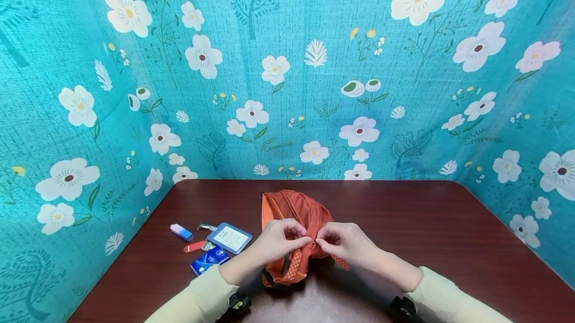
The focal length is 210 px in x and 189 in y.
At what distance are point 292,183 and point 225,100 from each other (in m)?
0.40

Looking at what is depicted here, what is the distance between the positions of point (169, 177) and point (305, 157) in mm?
474

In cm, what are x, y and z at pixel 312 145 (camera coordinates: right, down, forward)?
(9.5, -5.8, 68.5)

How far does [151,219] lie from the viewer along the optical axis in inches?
25.26

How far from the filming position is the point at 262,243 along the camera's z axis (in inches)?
15.35

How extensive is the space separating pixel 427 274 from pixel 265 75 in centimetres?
55.2

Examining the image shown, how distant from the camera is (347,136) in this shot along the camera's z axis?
2.173 ft

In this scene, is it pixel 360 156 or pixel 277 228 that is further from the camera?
pixel 360 156

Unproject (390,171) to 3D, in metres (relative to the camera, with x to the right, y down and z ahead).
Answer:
(0.372, 0.037, 0.735)

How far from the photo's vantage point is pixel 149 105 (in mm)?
602

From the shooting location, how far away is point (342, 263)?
410 mm

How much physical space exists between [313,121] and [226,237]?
43.4 centimetres

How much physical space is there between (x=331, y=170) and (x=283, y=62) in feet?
1.36

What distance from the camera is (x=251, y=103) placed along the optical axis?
22.78 inches

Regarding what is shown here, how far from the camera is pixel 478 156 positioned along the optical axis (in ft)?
2.23

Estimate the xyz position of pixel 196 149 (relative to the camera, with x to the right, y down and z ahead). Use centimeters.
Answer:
(-29.1, -4.4, 71.2)

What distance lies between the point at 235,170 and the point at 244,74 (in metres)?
0.36

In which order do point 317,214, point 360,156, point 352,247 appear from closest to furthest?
1. point 352,247
2. point 317,214
3. point 360,156

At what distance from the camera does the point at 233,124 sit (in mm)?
625

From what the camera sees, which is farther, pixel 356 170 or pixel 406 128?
pixel 356 170

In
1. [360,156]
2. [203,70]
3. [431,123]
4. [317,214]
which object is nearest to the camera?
[317,214]

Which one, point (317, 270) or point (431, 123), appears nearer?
point (317, 270)

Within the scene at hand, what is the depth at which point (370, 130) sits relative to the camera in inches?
25.43
